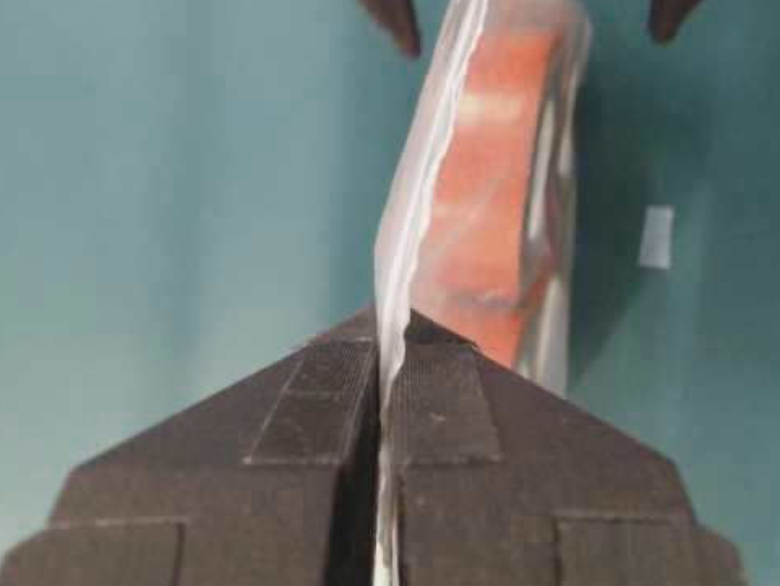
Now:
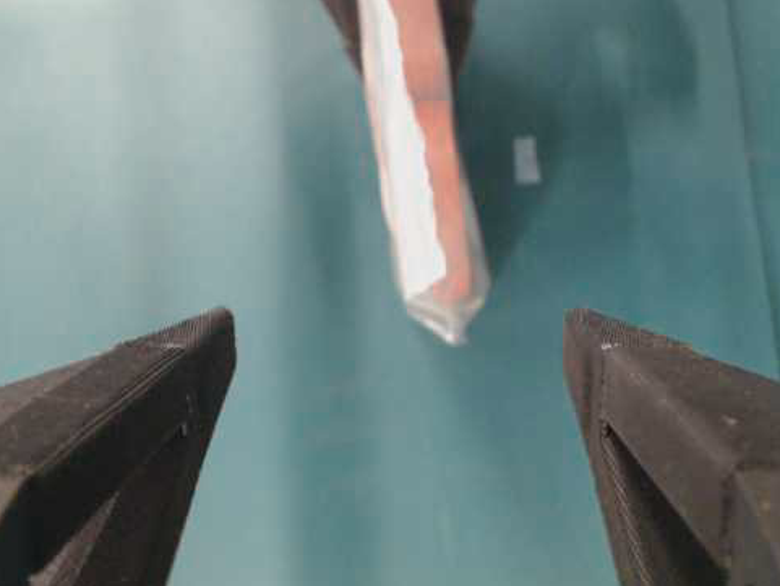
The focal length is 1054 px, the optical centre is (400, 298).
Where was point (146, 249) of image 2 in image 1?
[177, 260]
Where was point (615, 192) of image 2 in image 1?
[763, 299]
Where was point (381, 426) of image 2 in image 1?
hidden
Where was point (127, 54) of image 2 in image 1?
out of view
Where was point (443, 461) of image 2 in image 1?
hidden
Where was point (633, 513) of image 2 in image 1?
on the gripper
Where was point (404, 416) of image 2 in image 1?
hidden
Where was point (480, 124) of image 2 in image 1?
[609, 177]
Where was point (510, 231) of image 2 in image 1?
[618, 322]
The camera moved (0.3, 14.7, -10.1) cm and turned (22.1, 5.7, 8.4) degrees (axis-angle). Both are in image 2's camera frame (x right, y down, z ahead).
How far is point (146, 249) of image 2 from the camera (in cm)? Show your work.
In image 1: (177, 260)
Lens distortion: small
With the camera's turn undone = (177, 260) rotated by (-22.1, -5.7, -8.4) degrees = (72, 732)
Disparity in y = 732 − 249 = 483 px
Pixels from centre = 732 − 298 = 434 px
Depth = (focal length × move down − pixels from centre × move ahead) / disparity = (1054 × 14.7 − 434 × (-10.1)) / 483 = (15493.8 − (-4383.4)) / 483 = 19877.2 / 483 = 41.2 cm
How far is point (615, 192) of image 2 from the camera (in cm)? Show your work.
In image 1: (763, 299)
Lens distortion: small
With the camera's turn undone = (763, 299) rotated by (-22.1, -5.7, -8.4) degrees = (696, 669)
Disparity in y = 669 − 192 = 477 px
Pixels from centre = 669 − 298 = 371 px
Depth = (focal length × move down − pixels from centre × move ahead) / disparity = (1054 × 14.7 − 371 × (-10.1)) / 477 = (15493.8 − (-3747.1)) / 477 = 19240.9 / 477 = 40.3 cm
